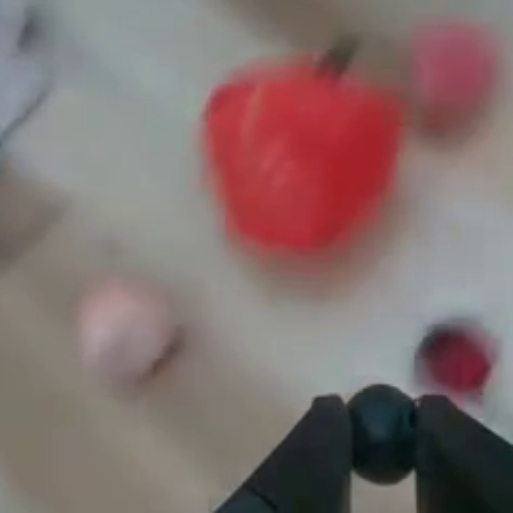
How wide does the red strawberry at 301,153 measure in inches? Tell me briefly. The true width of the red strawberry at 301,153 is 2.2 inches.
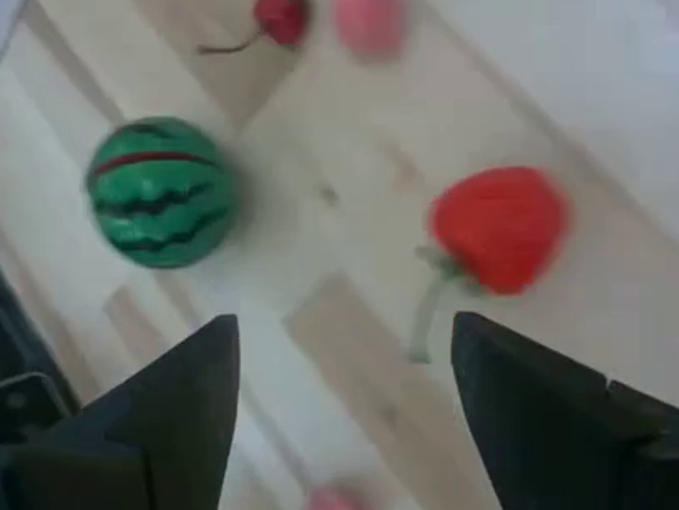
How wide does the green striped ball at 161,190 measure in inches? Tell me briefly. The true width of the green striped ball at 161,190 is 2.2 inches.
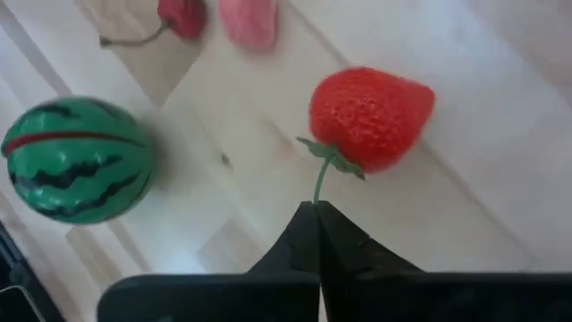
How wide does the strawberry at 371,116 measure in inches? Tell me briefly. The true width of the strawberry at 371,116 is 1.5 inches.
